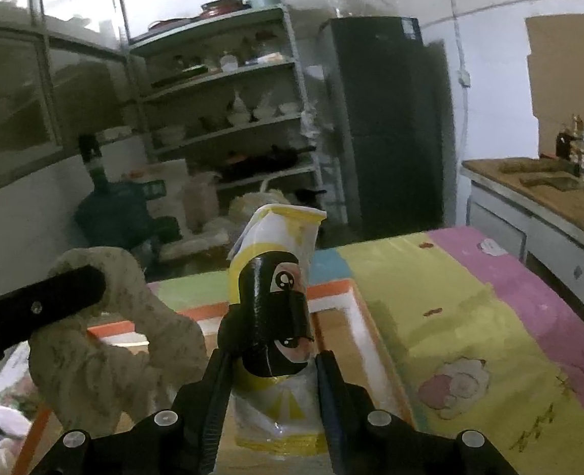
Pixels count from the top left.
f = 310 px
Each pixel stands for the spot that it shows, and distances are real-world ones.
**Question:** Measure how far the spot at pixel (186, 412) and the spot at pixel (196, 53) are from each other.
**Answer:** 230.9 cm

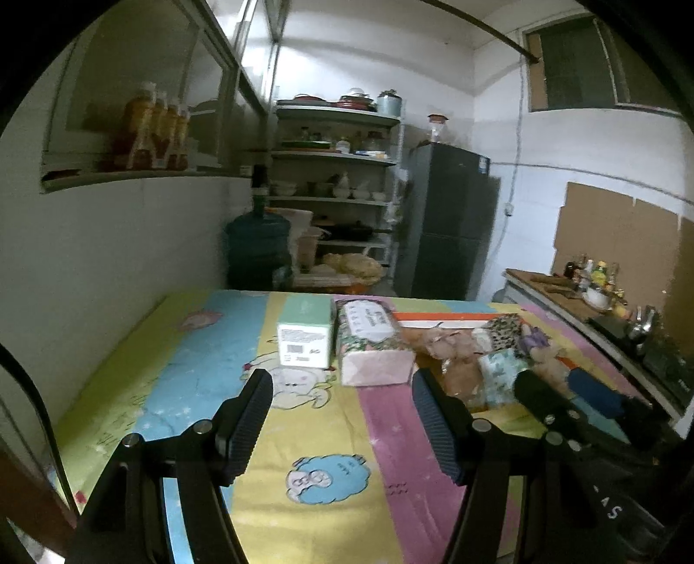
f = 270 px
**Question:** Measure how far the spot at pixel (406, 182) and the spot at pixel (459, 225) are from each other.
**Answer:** 62.7 cm

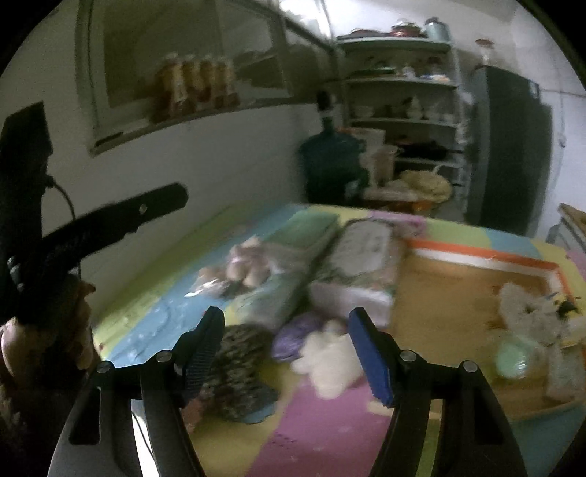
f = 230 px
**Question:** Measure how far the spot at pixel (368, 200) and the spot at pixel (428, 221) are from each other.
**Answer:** 63.1 cm

